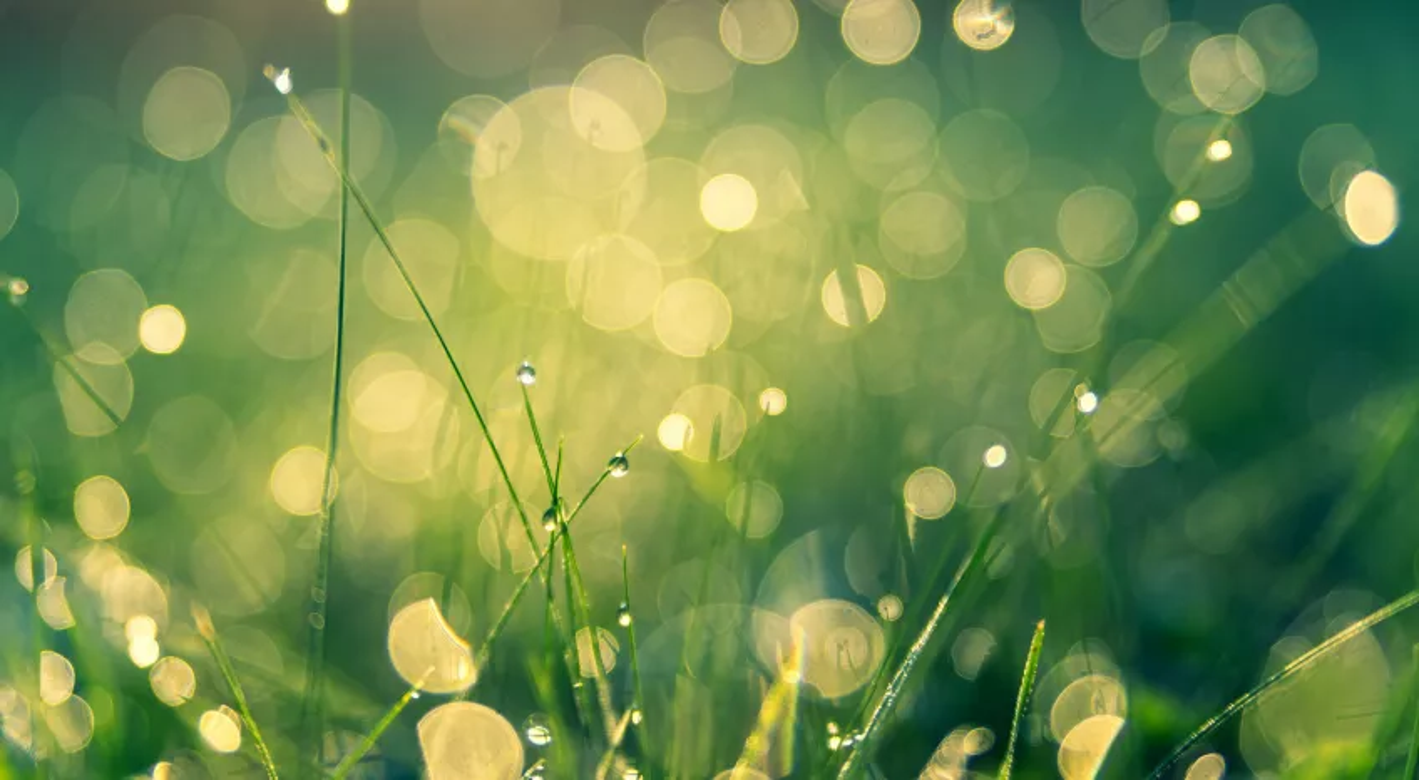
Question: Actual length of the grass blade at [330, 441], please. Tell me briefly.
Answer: close to 90 mm

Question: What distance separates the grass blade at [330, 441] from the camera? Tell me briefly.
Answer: It's roughly 245 mm from the lens.

